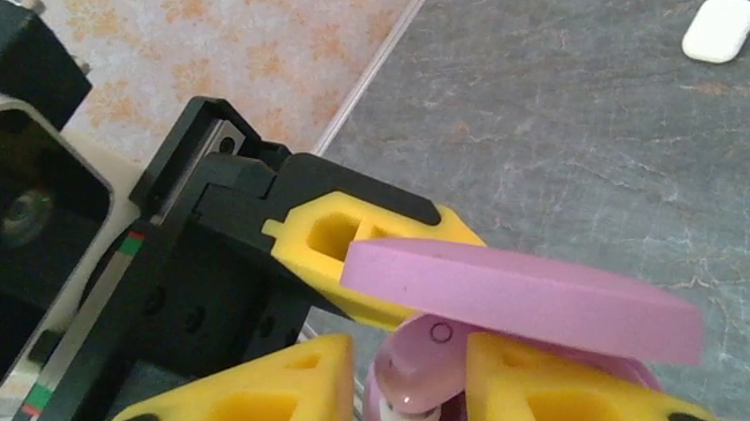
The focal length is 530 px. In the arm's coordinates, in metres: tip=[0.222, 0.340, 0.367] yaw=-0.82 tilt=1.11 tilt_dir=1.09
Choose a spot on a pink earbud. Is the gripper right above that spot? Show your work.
Pink earbud: at (424, 373)
Going straight down, the gripper lands at: (419, 359)
Gap right in the image ~ 0.001 m
Gap up in the image ~ -0.002 m
Image right, in the arm's axes = (cos(yaw), sin(yaw)) = (cos(-0.82), sin(-0.82)) = (0.682, -0.731)
Image up, in the arm's axes = (-sin(yaw), cos(yaw)) = (0.731, 0.682)
Move = gap right * image right + gap up * image up = 0.001 * (0.682, -0.731) + (-0.002) * (0.731, 0.682) = (-0.001, -0.002) m
Goal = tip + move = (0.222, 0.340) + (-0.001, -0.002) = (0.221, 0.338) m
Distance to move = sqrt((-0.001)**2 + (-0.002)**2) = 0.002 m
Lined up (within 0.02 m)? 0.002 < 0.02, so yes
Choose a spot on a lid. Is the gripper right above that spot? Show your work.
Lid: at (511, 292)
Going straight down, the gripper lands at: (419, 359)
Gap right in the image ~ 0.027 m
Gap up in the image ~ 0.002 m
Image right, in the arm's axes = (cos(yaw), sin(yaw)) = (cos(-0.82), sin(-0.82)) = (0.682, -0.731)
Image up, in the arm's axes = (-sin(yaw), cos(yaw)) = (0.731, 0.682)
Move = gap right * image right + gap up * image up = 0.027 * (0.682, -0.731) + 0.002 * (0.731, 0.682) = (0.020, -0.018) m
Goal = tip + move = (0.222, 0.340) + (0.020, -0.018) = (0.242, 0.322) m
Distance to move = sqrt(0.020**2 + (-0.018)**2) = 0.027 m
Lined up (within 0.02 m)? 0.027 >= 0.02, so no
